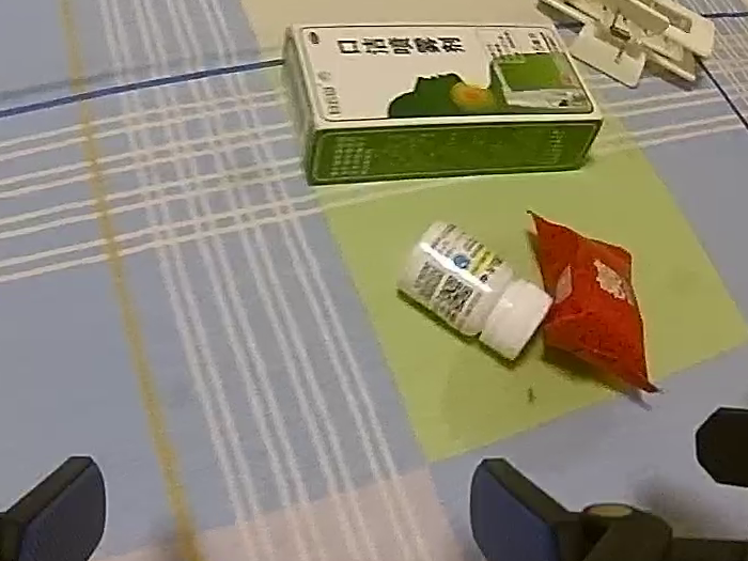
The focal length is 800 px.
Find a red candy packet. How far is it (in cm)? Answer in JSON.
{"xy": [591, 321], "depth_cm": 23.0}
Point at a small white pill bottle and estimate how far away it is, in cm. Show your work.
Pixel: (449, 273)
Opposite edges: (412, 248), (534, 332)
Size in the image = √((534 - 412)² + (332 - 248)²) = 148 px
True size ≈ 4.5 cm
Distance = focal length · true size / size in the image = 800 · 4.5 / 148 = 24.3 cm
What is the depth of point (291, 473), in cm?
22.3
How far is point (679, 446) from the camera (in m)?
0.238
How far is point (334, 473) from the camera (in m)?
0.224
